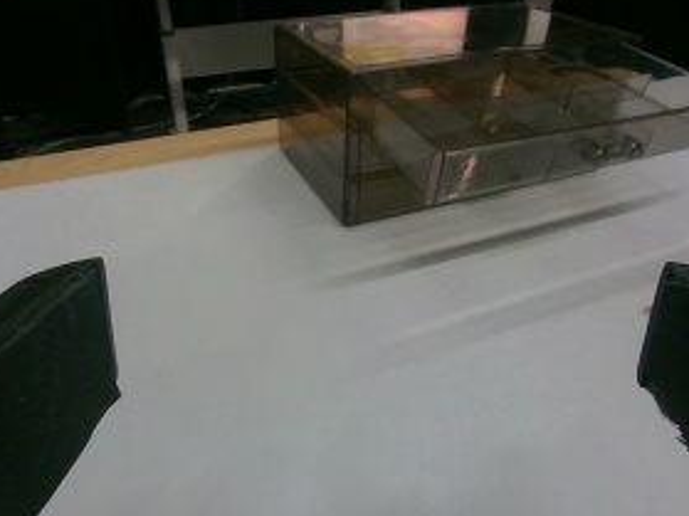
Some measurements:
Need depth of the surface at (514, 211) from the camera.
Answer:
Roughly 396 mm.
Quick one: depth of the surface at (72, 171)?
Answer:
Roughly 455 mm.
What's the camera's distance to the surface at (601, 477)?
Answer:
Roughly 230 mm.
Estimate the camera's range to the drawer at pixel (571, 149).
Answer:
Roughly 290 mm.
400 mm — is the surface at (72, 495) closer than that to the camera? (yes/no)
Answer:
Yes.
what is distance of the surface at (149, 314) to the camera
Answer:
Roughly 297 mm.
